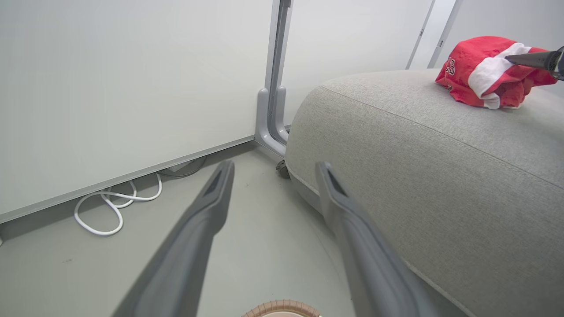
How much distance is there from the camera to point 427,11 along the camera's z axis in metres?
1.16

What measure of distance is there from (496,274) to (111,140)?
0.68m

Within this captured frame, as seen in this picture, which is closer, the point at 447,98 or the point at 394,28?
the point at 447,98

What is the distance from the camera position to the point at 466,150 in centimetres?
27.2

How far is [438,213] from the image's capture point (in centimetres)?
29.3

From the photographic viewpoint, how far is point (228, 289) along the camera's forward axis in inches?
15.60

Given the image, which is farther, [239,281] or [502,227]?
[239,281]

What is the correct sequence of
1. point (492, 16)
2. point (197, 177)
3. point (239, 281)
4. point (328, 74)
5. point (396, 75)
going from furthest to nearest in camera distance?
point (492, 16), point (328, 74), point (197, 177), point (396, 75), point (239, 281)

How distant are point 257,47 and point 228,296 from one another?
587mm

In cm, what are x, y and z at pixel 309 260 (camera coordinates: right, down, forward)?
(6.1, 23.5, 46.5)

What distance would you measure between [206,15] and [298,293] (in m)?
0.60

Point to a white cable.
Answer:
[110,206]

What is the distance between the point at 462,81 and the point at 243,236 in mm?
516

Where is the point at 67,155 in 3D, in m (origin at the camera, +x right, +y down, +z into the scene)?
(-0.419, 0.005, 0.402)

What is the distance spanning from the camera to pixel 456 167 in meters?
0.27

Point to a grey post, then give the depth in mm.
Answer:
(273, 110), 744 mm

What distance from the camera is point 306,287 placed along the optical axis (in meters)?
0.42

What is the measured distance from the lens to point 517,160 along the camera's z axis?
24.5 centimetres

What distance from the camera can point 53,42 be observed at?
1.043 feet

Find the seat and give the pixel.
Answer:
(419, 154)
